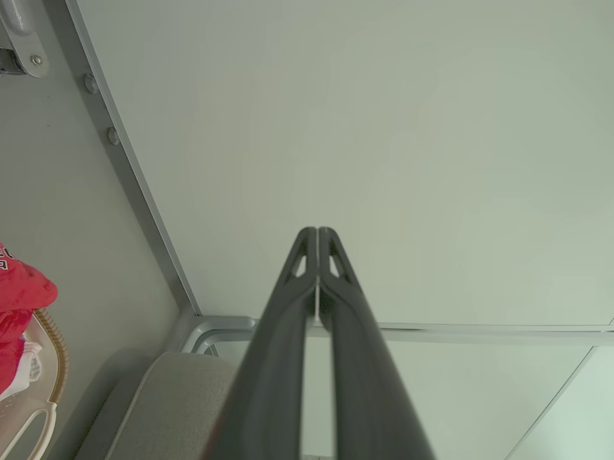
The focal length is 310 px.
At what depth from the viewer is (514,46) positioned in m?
0.447

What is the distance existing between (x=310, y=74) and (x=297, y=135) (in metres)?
0.111

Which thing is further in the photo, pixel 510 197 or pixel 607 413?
pixel 607 413

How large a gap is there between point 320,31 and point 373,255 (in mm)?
482

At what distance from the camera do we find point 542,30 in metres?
0.429

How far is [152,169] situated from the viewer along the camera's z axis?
0.665m

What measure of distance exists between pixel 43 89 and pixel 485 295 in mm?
1033

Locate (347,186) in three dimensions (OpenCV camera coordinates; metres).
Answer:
(0.086, -0.093, 0.644)

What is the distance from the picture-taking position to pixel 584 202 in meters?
0.582

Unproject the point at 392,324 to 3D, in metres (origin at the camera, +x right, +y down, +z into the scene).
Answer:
(0.246, 0.268, 0.894)

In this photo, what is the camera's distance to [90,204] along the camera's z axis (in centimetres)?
63.2

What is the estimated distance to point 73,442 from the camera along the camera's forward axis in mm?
586

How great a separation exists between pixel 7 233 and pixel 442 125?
0.739m

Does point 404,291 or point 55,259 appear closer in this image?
point 55,259

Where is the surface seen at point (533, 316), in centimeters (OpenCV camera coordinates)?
(59.4, 22.7, 79.9)

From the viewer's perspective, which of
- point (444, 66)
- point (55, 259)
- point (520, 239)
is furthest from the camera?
point (520, 239)

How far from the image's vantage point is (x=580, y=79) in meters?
0.458

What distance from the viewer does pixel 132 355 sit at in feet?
2.519

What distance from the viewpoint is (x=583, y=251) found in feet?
2.139

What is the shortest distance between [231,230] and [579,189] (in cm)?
72.6

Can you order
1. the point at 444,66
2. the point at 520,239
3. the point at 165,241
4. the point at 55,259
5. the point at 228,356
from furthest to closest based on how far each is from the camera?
the point at 228,356 → the point at 165,241 → the point at 520,239 → the point at 55,259 → the point at 444,66

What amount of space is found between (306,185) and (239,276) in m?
0.339

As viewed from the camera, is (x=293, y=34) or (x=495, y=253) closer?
(x=293, y=34)
